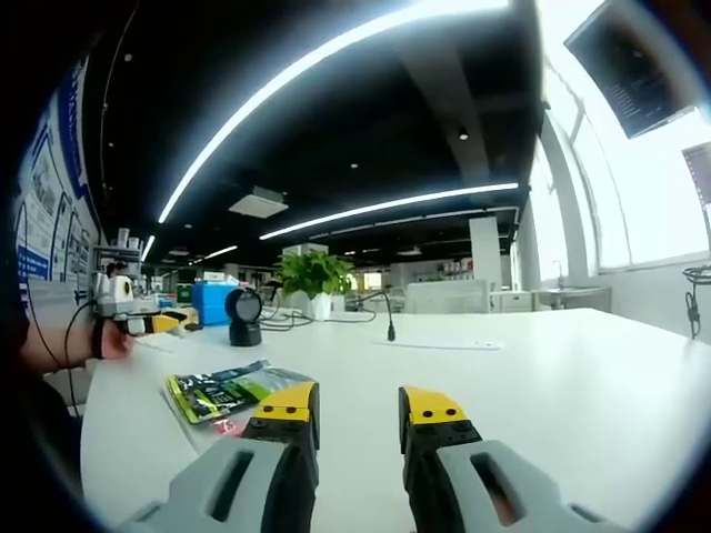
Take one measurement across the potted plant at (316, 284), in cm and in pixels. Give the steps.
Real size ≈ 29.0 cm
Opposite edges: (283, 283), (350, 287)
Size in the image = √((350 − 283)² + (287 − 283)²) = 67 px
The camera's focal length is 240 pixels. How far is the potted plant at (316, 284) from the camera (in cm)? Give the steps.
Depth = focal length × real size / size in the image = 240 × 29.0 / 67 = 103.9 cm
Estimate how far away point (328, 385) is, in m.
0.28
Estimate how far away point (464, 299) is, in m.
1.07
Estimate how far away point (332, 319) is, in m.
0.95
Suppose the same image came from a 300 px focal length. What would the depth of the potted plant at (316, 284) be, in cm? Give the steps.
Depth = focal length × real size / size in the image = 300 × 29.0 / 67 = 129.9 cm
